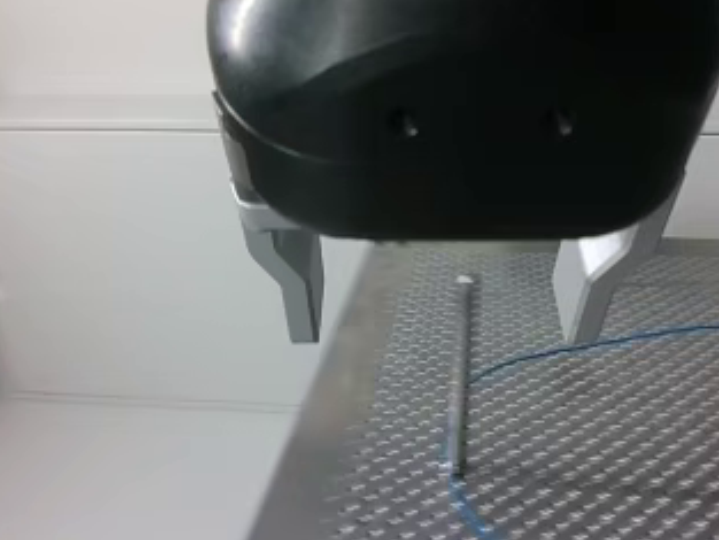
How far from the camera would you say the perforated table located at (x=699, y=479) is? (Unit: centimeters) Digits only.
48.5
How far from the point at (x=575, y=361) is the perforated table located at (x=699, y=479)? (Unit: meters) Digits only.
0.166
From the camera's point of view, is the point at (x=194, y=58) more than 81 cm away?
Yes
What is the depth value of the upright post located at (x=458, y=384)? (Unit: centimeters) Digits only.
47.3
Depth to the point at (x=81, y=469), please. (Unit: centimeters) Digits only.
154.4
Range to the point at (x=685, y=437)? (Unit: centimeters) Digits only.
52.9
